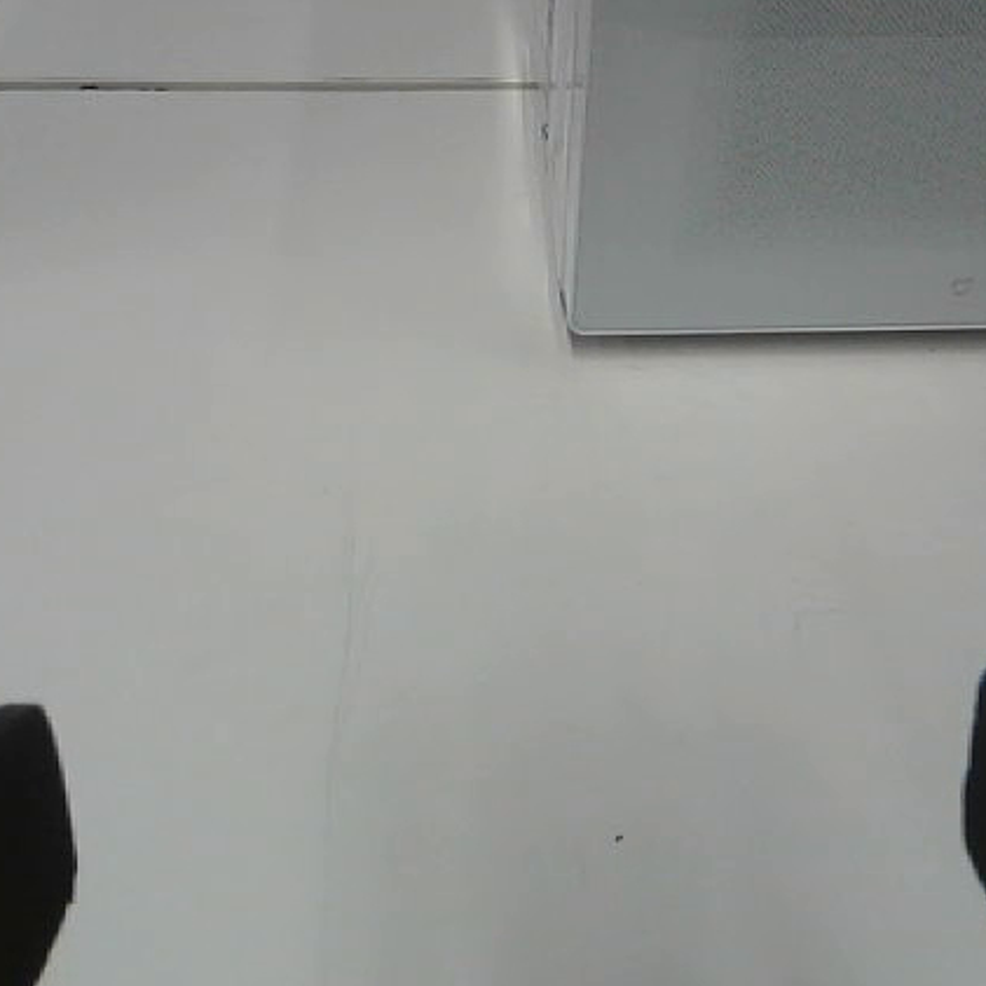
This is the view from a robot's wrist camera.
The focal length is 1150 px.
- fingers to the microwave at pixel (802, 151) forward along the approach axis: 38 centimeters
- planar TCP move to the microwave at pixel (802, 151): right 12 centimeters / up 3 centimeters
